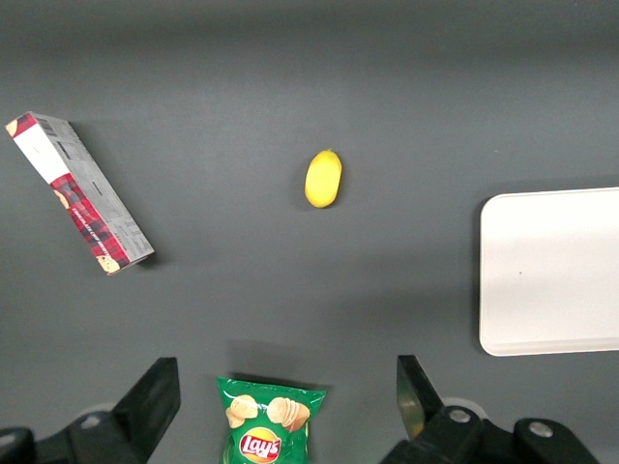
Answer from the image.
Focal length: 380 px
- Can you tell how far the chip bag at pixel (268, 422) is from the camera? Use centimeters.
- 58.7cm
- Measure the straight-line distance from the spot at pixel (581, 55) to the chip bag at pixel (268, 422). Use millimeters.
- 720mm
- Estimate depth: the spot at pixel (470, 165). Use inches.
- 22.4in
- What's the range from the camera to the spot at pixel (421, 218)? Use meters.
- 0.582m
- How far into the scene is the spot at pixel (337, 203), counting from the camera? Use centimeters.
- 58.1cm
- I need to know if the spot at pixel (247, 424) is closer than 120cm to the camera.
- yes
